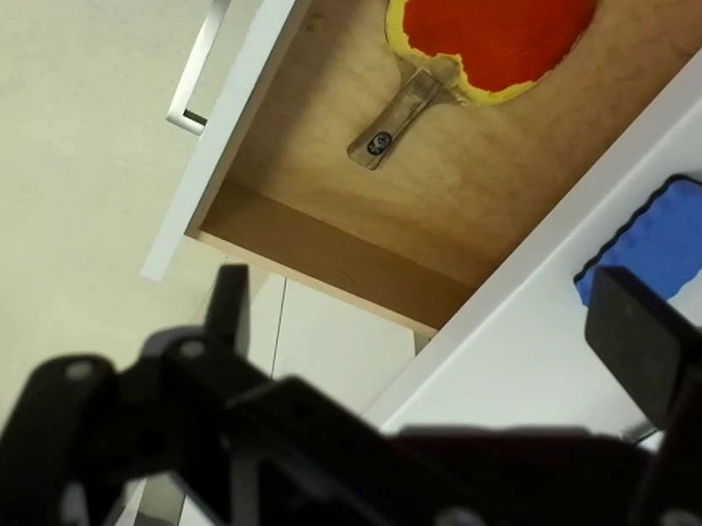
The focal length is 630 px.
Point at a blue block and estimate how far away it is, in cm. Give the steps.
Pixel: (673, 237)
Edge pixels: (628, 219), (687, 282)
Apparent size = √((687 - 628)² + (282 - 219)²) = 86 px
Real size ≈ 5.8 cm
Depth = focal length · real size / apparent size = 630 · 5.8 / 86 = 42.5 cm
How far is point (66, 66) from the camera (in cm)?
117.6
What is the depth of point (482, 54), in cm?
52.3
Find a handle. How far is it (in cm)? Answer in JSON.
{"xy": [393, 123], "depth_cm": 55.9}
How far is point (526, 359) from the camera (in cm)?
49.7
